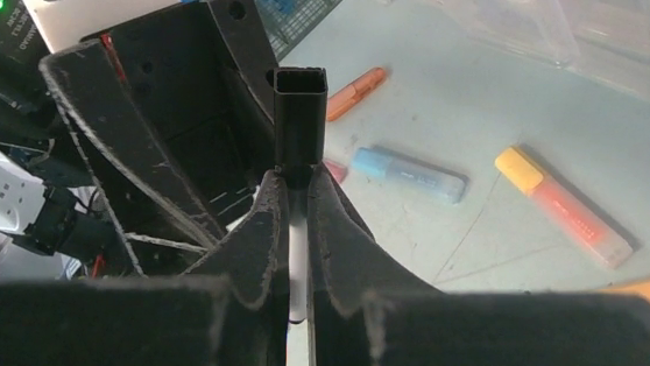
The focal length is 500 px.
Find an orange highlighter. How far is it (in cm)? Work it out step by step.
Location: (564, 208)
Endpoints: (501, 153), (623, 260)
Apparent size = √((623 − 501)² + (260 − 153)²) = 162 px
Physical size ≈ 11.3 cm
Distance from the camera = focal length × physical size ÷ apparent size = 500 × 11.3 ÷ 162 = 34.9 cm
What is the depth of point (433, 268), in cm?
41.1
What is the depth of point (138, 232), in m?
0.197
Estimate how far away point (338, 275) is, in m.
0.075
